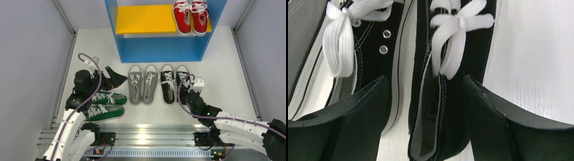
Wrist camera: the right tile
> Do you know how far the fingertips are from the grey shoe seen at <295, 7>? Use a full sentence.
The Euclidean distance from the gripper fingertips to the grey shoe seen at <295, 7> is 173 mm.
